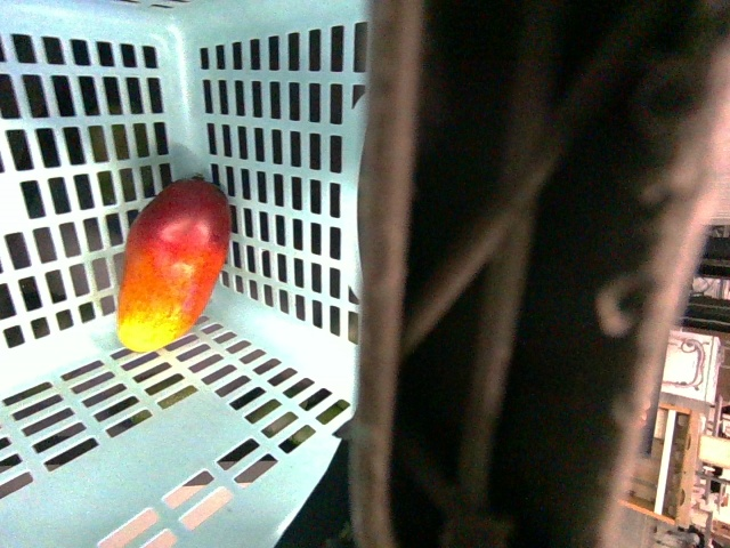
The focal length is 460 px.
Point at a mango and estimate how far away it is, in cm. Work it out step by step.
Position in the image: (175, 263)
Endpoints: (161, 346), (187, 179)
Size in pixels = √((187 − 161)² + (346 − 179)²) = 169 px
Real size ≈ 10.9 cm
Distance = focal length × real size ÷ size in pixels = 460 × 10.9 ÷ 169 = 29.7 cm
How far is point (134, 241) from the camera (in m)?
0.269
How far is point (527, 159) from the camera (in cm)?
6.9
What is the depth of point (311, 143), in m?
0.255
